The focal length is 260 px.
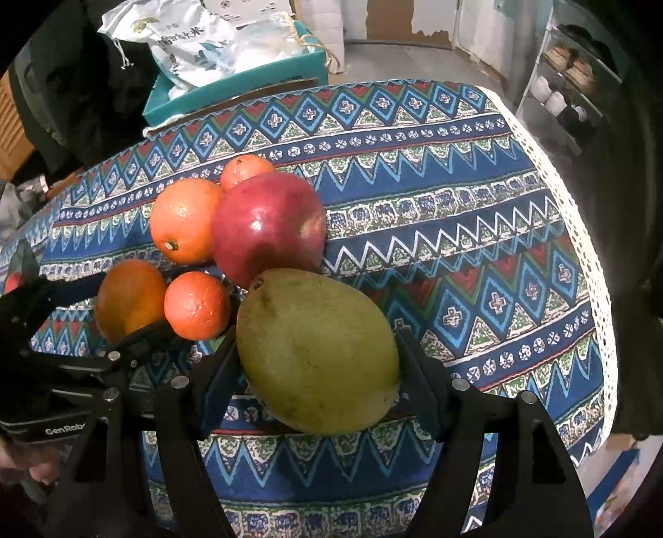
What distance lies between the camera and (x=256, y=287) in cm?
10.1

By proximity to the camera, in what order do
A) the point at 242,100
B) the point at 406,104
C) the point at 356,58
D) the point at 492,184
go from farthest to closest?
the point at 356,58 → the point at 242,100 → the point at 406,104 → the point at 492,184

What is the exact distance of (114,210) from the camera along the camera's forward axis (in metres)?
0.213

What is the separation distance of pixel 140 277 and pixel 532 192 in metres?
0.301

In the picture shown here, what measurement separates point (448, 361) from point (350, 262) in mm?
93

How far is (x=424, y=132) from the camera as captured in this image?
0.661 feet

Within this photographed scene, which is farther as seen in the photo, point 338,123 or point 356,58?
point 356,58

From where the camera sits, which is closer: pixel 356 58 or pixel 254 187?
pixel 254 187

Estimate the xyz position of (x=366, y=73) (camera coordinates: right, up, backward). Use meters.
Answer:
(0.204, 0.865, -0.886)

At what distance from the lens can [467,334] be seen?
14.2 centimetres

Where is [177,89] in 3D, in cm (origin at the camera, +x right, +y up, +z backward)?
(-30.5, 38.1, -38.3)

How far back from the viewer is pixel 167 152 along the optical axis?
22.1 cm

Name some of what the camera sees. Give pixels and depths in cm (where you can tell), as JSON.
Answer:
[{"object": "patterned blue tablecloth", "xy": [456, 232], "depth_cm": 16.8}, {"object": "shoe rack", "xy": [572, 79]}]

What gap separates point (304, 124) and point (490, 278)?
8.09 inches

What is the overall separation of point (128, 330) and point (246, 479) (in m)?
0.118

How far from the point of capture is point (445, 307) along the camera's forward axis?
0.498 ft

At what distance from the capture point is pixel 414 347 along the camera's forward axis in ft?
0.299

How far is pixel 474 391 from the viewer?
0.065 metres
